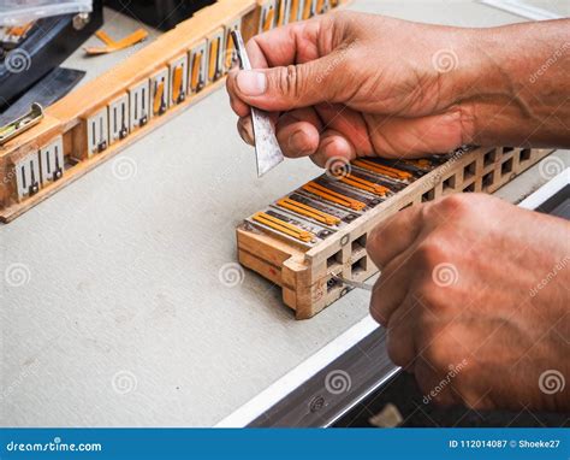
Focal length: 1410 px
which of the spot at pixel <306, 370> and the spot at pixel <280, 11> does the camera see from farther away the spot at pixel <280, 11>
Which sits further from the lens, the spot at pixel <201, 22> or the spot at pixel <183, 324>? the spot at pixel <201, 22>
Need depth of the metal tool at top at <260, 122> from the camera. 81.2 cm
I want to know how far the metal tool at top at <260, 122> is from the spot at pixel <183, 324>. 12.9 cm
What's the spatial distance between the spot at pixel <306, 370> and the spot at pixel <201, 22>? 27.9 cm
